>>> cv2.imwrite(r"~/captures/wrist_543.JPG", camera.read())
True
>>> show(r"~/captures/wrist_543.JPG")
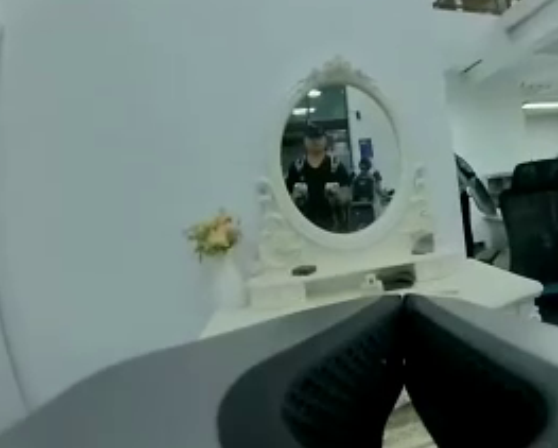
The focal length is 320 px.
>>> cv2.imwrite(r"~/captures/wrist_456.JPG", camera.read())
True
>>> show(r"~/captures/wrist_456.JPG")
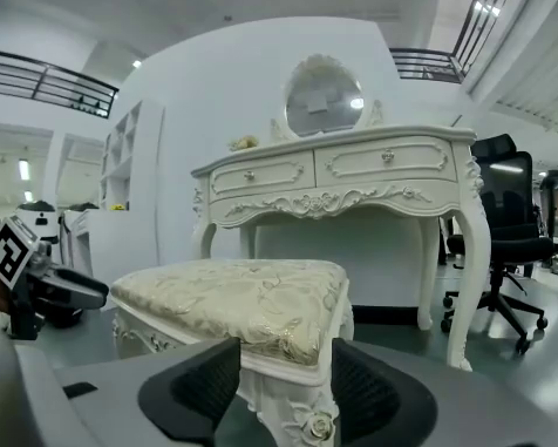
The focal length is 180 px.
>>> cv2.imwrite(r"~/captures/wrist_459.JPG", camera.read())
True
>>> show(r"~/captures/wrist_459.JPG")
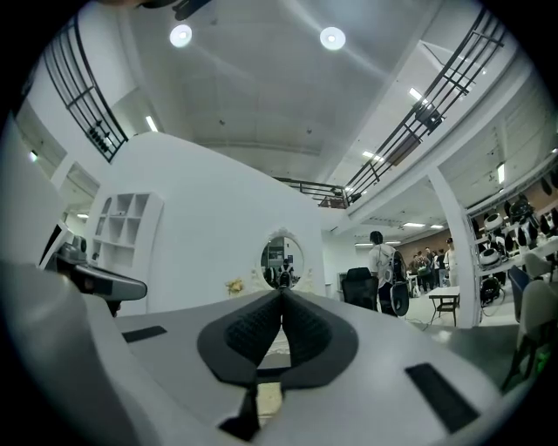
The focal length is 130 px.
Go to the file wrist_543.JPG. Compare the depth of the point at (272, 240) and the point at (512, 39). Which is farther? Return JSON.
{"estimate": "point at (512, 39)"}
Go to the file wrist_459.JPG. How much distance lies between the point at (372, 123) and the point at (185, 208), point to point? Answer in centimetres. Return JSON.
{"estimate_cm": 584}
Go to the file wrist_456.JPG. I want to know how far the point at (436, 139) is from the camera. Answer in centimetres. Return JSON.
{"estimate_cm": 37}
